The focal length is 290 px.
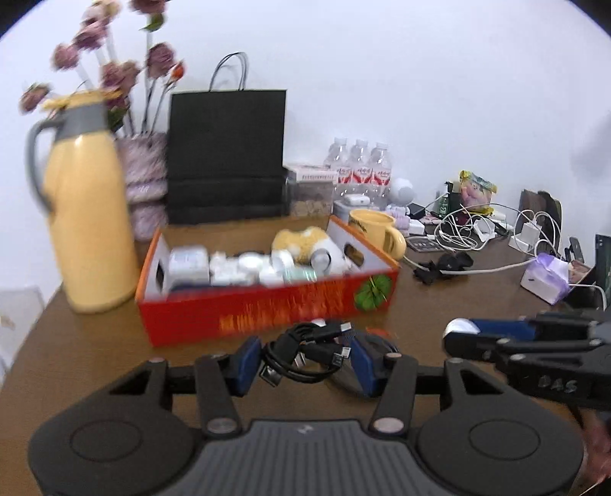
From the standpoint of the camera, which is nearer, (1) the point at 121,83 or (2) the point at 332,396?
(2) the point at 332,396

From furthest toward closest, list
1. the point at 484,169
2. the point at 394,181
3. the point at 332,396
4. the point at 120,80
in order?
the point at 484,169 → the point at 394,181 → the point at 120,80 → the point at 332,396

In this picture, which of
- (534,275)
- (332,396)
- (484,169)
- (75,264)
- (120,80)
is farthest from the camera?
(484,169)

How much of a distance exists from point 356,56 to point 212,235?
23.27 inches

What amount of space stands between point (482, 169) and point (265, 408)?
1.035m

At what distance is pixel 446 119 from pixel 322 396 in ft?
2.855

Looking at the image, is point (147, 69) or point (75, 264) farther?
point (147, 69)

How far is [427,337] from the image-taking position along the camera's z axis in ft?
1.135

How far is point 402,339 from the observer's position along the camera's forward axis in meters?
0.340

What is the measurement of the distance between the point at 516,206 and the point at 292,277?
3.828 feet

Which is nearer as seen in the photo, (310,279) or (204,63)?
(310,279)

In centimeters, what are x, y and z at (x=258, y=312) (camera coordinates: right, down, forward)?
(-5.3, 4.2, 31.3)

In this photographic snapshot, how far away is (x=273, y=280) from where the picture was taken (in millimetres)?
420

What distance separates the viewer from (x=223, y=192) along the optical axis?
0.573 meters

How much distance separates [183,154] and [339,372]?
0.511 meters

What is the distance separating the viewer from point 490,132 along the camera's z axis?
0.765m

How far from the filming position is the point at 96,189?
285 millimetres

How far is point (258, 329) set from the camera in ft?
1.067

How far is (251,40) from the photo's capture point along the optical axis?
19.51 inches

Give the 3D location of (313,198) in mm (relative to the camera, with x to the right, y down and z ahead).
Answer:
(18, -174, 626)

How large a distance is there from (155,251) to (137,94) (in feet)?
1.400

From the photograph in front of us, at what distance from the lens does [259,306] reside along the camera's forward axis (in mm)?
309

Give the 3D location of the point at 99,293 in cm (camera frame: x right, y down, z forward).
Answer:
(-29.7, 2.6, 33.0)
